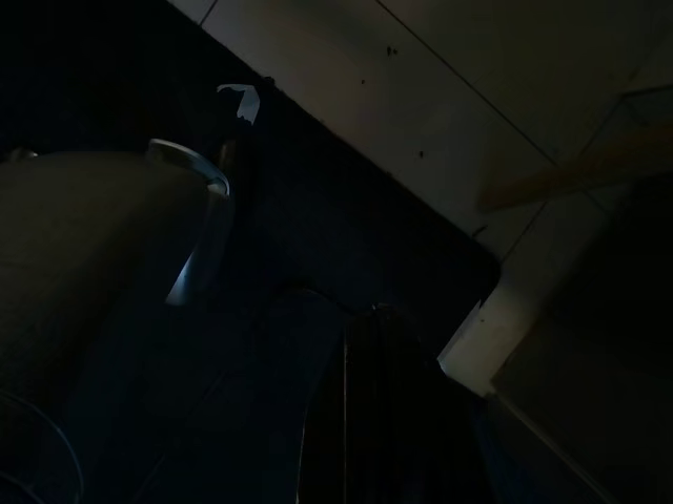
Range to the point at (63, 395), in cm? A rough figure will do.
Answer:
About 10 cm from the camera.
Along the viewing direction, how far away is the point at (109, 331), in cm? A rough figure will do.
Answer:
Estimated at 12 cm.
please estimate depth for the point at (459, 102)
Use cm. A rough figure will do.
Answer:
Maybe 60 cm.
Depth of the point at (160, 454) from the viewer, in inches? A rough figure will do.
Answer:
Looks like 25 in.
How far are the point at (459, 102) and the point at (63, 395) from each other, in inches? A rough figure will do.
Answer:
About 24 in.
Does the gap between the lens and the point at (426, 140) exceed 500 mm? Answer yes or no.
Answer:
Yes.
